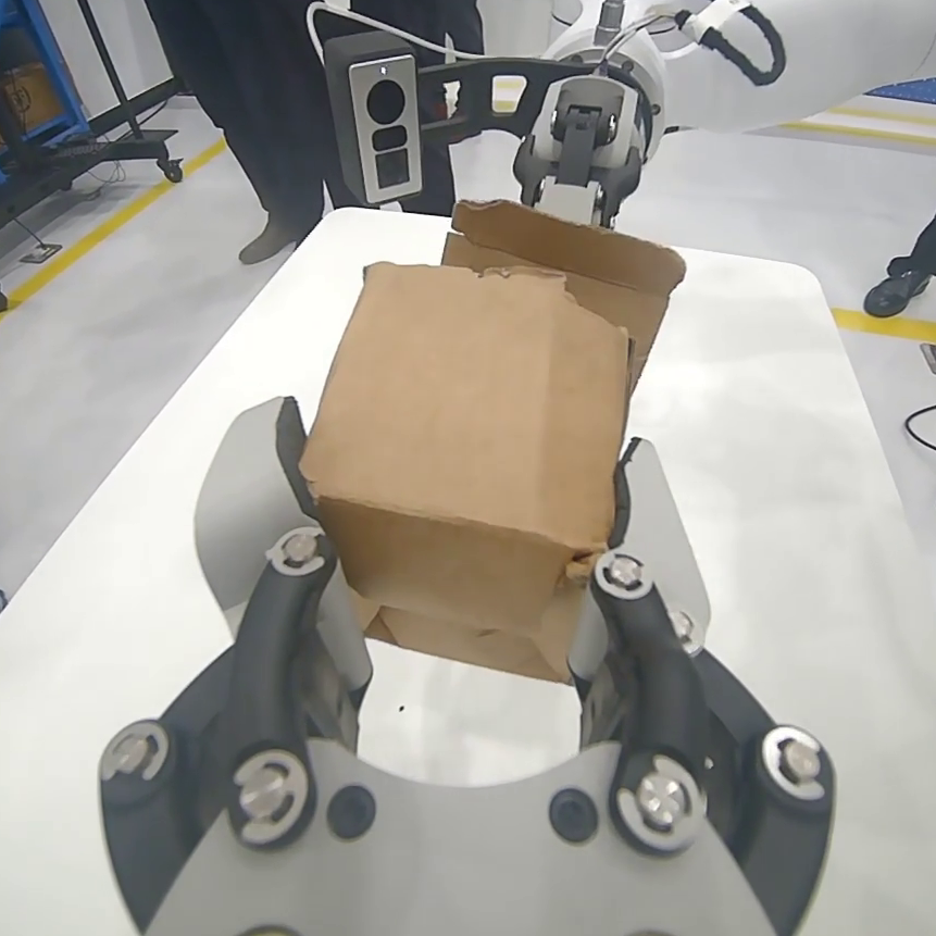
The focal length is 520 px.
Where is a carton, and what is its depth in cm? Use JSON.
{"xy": [465, 444], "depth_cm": 10.5}
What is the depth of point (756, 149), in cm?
223.9
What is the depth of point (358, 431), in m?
0.106
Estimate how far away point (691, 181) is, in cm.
207.0
